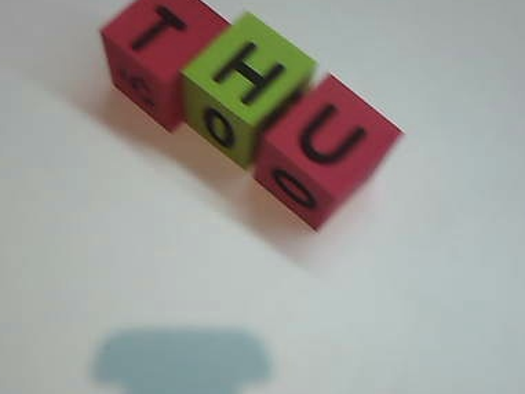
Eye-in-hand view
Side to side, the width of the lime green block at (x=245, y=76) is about 2 inches.
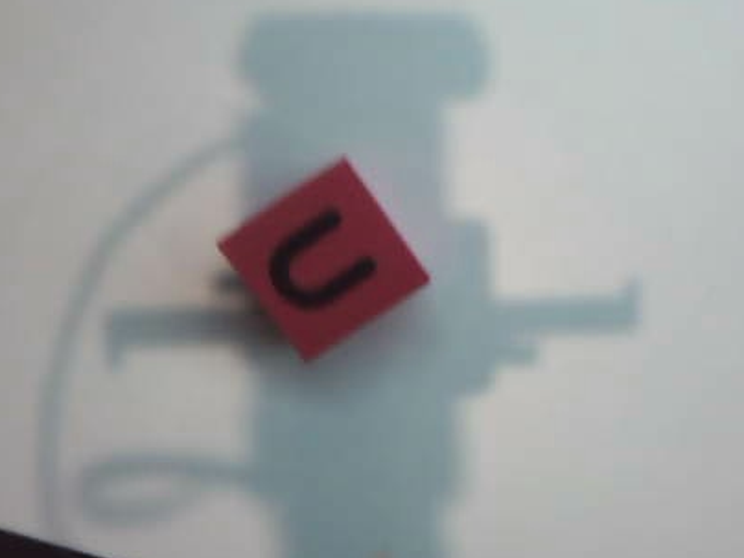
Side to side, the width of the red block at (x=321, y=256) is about 2 inches.
